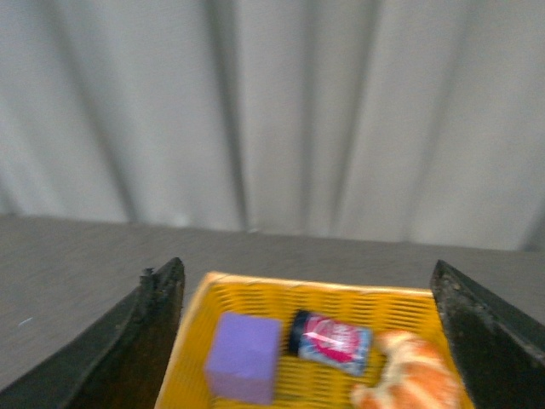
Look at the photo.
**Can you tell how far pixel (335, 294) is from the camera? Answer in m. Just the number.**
0.369

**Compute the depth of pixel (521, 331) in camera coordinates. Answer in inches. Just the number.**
2.8

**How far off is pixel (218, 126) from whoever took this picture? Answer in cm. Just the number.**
41.1

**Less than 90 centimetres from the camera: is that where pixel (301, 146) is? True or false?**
true

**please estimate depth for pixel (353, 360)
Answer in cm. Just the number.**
32.2

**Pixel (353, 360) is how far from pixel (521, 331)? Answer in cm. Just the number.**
27.9

